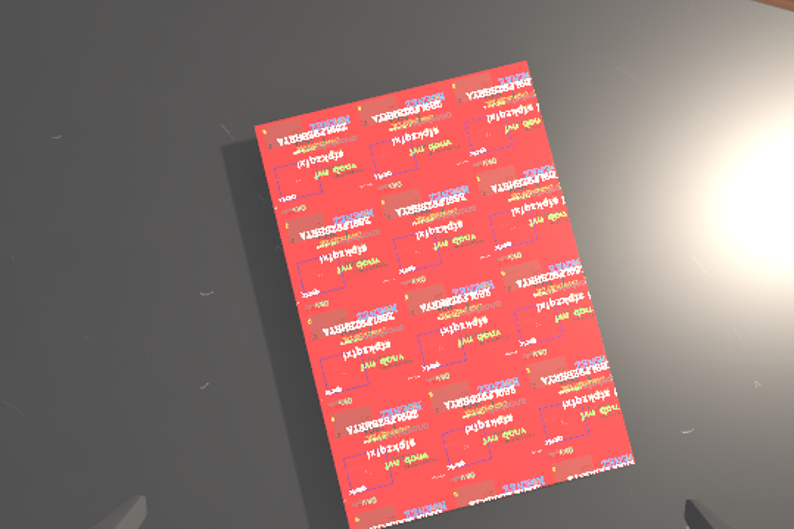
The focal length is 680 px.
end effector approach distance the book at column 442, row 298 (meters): 0.247
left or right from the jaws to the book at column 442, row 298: right
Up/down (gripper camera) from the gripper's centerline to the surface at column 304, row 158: up
